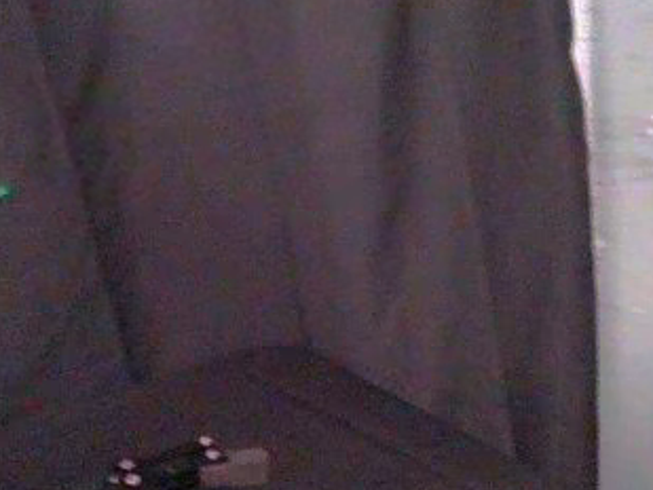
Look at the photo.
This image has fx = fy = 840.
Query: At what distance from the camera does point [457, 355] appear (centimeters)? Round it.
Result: Around 92 centimeters.
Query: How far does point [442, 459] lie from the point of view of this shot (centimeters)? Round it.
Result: I'd say 62 centimeters.
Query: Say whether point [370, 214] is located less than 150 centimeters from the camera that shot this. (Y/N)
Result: Y
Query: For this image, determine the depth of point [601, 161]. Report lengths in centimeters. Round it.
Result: 86 centimeters from the camera.
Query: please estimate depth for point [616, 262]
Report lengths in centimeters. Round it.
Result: Somewhere near 87 centimeters.
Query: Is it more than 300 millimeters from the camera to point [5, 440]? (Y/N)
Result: Y
